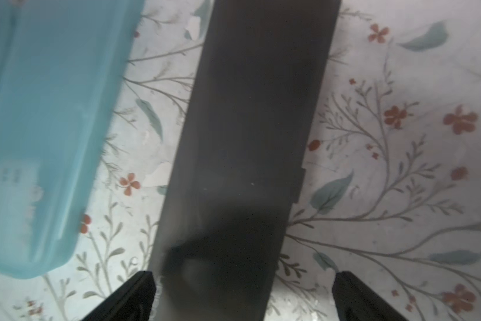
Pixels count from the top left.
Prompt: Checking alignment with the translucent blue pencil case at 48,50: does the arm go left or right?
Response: left

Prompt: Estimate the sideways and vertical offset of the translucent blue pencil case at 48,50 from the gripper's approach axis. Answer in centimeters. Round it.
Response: left: 14, then up: 10

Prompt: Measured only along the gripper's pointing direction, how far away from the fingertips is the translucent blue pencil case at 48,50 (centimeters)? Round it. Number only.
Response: 10

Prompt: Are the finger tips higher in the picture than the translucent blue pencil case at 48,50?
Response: no

